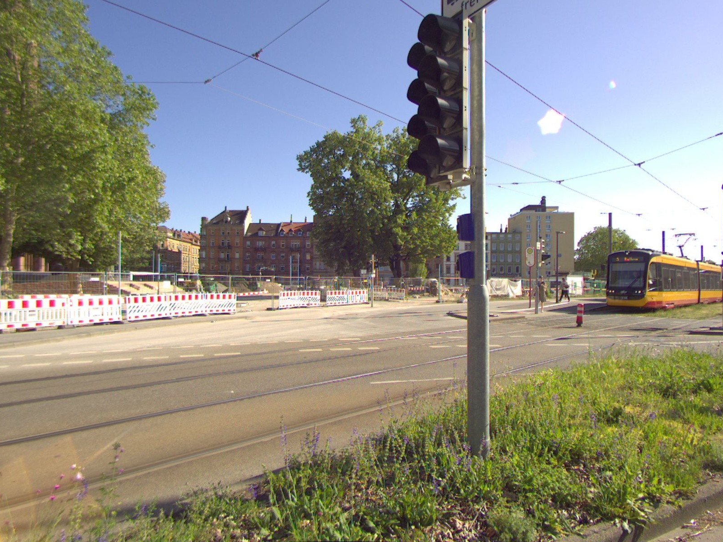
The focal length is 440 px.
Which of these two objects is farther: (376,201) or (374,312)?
(376,201)

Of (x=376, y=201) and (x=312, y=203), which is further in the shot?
(x=312, y=203)

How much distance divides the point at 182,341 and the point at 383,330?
18.4ft

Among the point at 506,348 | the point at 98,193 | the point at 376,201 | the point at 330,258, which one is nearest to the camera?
the point at 506,348

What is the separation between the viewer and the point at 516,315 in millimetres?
19629

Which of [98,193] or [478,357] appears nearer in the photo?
[478,357]

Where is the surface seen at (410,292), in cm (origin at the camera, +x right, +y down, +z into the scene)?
(505, 219, 4676)

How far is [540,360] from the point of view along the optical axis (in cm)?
847

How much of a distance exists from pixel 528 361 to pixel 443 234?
46.1 m

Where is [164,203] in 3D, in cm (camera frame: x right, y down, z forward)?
(-1785, -583, 3976)

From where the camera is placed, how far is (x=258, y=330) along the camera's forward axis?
43.4 feet

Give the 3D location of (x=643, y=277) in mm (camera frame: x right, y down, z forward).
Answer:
(15456, 332, 24985)

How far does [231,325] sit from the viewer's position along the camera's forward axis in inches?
592

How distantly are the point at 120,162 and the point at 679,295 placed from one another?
38.9 m

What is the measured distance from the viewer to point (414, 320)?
647 inches

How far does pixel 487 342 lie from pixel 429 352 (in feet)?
7.59

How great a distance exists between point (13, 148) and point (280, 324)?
24027 millimetres

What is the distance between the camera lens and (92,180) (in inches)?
1000

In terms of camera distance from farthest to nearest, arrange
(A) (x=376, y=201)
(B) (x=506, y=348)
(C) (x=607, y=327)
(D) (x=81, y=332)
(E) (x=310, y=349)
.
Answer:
(A) (x=376, y=201), (C) (x=607, y=327), (D) (x=81, y=332), (B) (x=506, y=348), (E) (x=310, y=349)

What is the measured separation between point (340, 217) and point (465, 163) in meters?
46.3

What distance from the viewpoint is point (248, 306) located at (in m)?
25.5

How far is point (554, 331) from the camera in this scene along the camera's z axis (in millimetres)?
13345

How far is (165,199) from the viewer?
40.6 m
